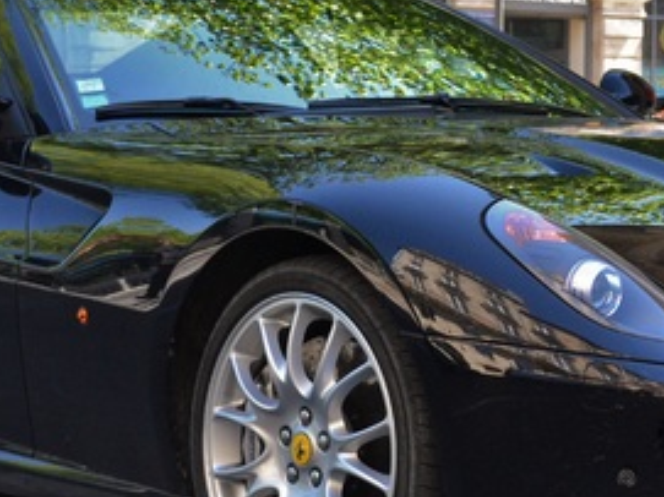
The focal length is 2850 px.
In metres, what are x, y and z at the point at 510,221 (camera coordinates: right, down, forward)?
(0.31, -0.05, 4.99)

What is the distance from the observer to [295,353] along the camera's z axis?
17.1 ft

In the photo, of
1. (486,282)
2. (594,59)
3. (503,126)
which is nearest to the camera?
(486,282)

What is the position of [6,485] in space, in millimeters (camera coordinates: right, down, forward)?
(-675, 492, 5926)

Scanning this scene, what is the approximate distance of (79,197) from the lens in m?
5.72

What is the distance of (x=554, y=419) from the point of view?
4789 mm

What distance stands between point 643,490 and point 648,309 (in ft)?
1.03

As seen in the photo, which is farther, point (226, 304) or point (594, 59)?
point (594, 59)

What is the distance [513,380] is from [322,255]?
57 cm

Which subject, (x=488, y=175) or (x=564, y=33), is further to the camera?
(x=564, y=33)

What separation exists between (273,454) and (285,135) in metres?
0.73

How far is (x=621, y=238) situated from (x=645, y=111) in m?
1.90

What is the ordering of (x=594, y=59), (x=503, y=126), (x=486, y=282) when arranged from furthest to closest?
(x=594, y=59) > (x=503, y=126) > (x=486, y=282)

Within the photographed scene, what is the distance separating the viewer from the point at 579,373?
15.6ft

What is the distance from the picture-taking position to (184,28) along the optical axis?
6.32m

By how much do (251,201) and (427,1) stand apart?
68.0 inches

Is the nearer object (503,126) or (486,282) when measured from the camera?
(486,282)

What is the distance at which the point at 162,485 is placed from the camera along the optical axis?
552cm

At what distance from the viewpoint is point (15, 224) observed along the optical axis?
585cm

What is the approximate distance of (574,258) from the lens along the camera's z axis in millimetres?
4916

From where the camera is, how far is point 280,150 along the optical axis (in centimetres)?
550

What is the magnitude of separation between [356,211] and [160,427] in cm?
67

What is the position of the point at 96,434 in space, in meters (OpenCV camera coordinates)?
(-0.46, 0.37, 5.65)
